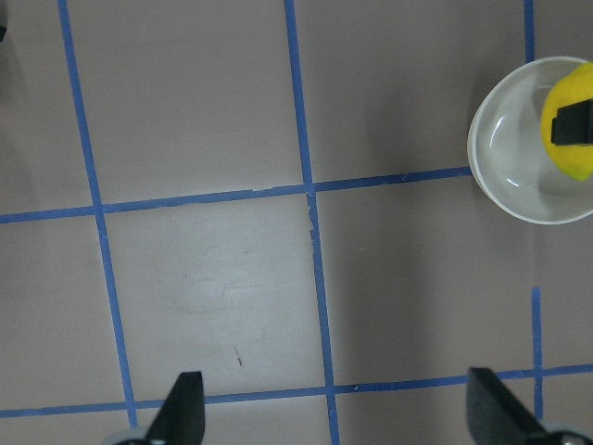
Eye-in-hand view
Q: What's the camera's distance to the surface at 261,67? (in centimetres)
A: Roughly 45.6 centimetres from the viewpoint.
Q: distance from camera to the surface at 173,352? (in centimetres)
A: The camera is 50.5 centimetres from the surface at 173,352.
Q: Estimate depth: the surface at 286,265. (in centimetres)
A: It's about 48.6 centimetres away.
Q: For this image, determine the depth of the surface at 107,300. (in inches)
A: 19.6 inches, roughly.
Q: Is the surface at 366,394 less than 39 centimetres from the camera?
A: No
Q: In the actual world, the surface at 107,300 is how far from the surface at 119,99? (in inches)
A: They're about 9.0 inches apart.
